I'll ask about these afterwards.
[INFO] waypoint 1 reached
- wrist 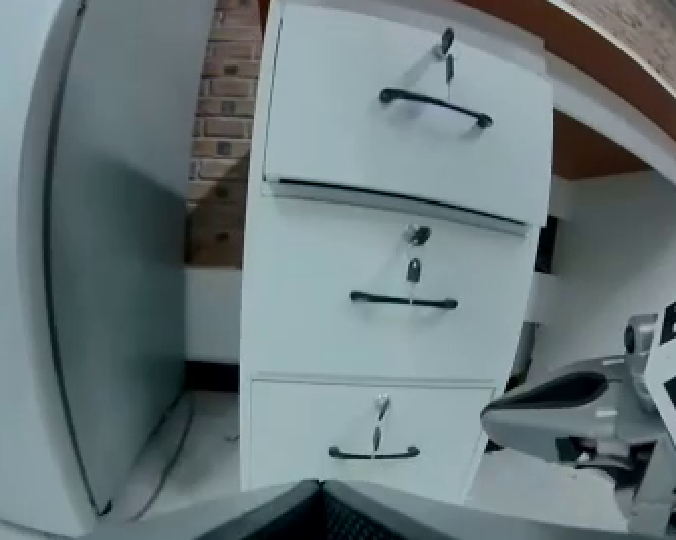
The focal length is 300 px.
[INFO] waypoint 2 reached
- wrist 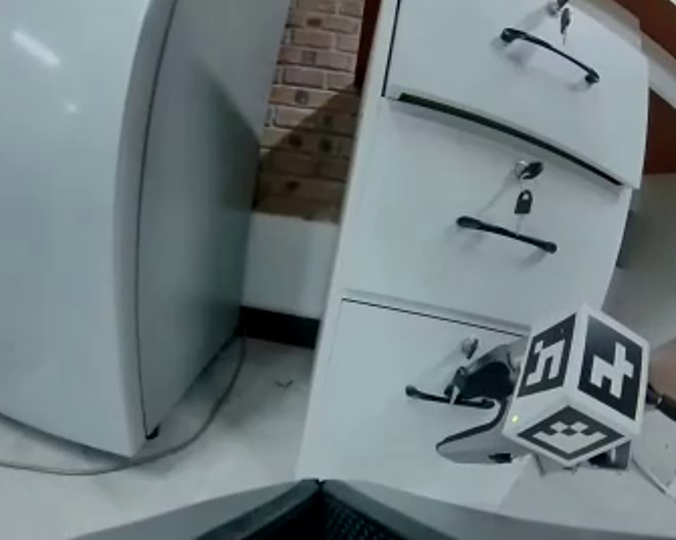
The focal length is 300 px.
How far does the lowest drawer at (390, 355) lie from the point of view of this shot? roughly 32.1 cm
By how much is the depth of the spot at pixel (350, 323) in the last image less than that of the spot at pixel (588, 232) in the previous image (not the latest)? 43.7 cm
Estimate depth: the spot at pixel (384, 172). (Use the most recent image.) roughly 29.2 cm
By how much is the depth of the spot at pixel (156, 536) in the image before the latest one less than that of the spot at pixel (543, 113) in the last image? 21.3 cm
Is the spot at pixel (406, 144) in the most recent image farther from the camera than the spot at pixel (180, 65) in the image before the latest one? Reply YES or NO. NO
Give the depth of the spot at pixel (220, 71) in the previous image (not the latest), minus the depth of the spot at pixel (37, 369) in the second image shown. 52.1 cm
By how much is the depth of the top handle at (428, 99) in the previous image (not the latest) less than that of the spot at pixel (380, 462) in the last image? 7.9 cm
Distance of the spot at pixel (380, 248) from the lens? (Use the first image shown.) roughly 30.2 cm
